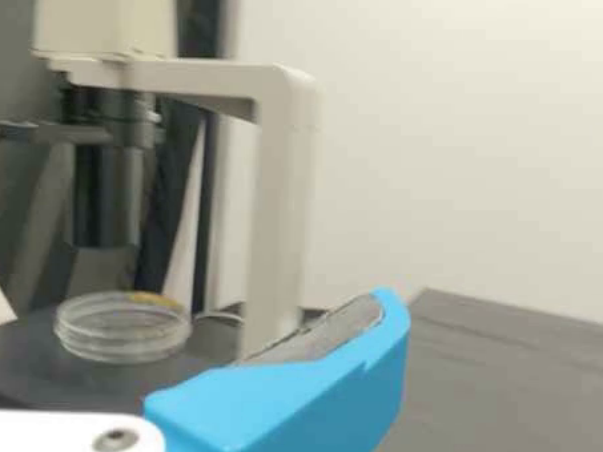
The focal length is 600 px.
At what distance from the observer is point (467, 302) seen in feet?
2.40

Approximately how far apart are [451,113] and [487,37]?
0.12 metres

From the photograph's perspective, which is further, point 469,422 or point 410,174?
point 410,174

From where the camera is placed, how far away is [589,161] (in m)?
0.86

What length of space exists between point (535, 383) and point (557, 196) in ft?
1.50

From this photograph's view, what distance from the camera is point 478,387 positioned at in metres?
0.47

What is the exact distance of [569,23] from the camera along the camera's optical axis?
85.0 centimetres

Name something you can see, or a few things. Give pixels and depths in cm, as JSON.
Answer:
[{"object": "dish", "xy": [123, 327], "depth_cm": 42.2}]

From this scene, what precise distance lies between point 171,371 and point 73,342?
67 mm

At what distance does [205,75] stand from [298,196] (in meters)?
0.09

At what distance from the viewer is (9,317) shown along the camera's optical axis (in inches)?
18.63

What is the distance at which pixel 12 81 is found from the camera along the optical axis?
2.745ft

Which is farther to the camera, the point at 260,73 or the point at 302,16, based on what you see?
the point at 302,16

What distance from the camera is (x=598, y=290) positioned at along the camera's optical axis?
0.86m

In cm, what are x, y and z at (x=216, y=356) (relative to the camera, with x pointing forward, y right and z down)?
(42.9, -6.1, 9.4)

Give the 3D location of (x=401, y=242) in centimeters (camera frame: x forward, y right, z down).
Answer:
(98.0, 16.4, 2.7)

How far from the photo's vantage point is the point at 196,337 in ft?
1.51
